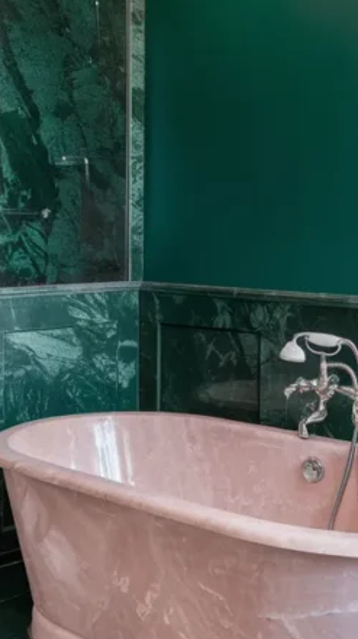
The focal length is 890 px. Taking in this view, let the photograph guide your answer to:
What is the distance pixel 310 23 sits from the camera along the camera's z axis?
10.0 ft

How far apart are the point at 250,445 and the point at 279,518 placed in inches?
9.3

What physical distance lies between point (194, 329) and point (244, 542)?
5.14ft

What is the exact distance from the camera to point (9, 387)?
330 centimetres

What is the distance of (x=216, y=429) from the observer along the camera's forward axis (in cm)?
301

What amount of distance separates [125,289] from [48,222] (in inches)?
17.8

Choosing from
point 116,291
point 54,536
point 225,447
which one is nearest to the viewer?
point 54,536

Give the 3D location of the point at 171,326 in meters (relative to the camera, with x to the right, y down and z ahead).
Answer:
(-0.03, 0.02, 3.63)

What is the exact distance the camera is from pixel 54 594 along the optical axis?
259 centimetres

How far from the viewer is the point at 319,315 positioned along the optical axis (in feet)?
10.1

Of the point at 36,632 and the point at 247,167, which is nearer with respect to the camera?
the point at 36,632

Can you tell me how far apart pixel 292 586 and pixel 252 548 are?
0.36 ft

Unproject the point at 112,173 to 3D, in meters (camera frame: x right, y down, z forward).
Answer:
(-0.27, -0.60, 3.64)

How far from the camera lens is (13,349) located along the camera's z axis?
331 cm

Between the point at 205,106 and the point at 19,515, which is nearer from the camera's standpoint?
the point at 19,515

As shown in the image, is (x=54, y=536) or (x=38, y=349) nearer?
(x=54, y=536)

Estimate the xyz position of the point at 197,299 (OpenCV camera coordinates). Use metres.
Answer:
(0.07, -0.08, 3.51)

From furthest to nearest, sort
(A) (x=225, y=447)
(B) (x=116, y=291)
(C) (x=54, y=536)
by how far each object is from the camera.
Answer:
(B) (x=116, y=291) → (A) (x=225, y=447) → (C) (x=54, y=536)

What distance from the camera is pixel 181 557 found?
221 cm

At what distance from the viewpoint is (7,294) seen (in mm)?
3261

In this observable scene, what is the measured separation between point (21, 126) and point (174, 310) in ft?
3.12

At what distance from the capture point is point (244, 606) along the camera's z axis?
2102 mm

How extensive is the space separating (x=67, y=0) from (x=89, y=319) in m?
1.26
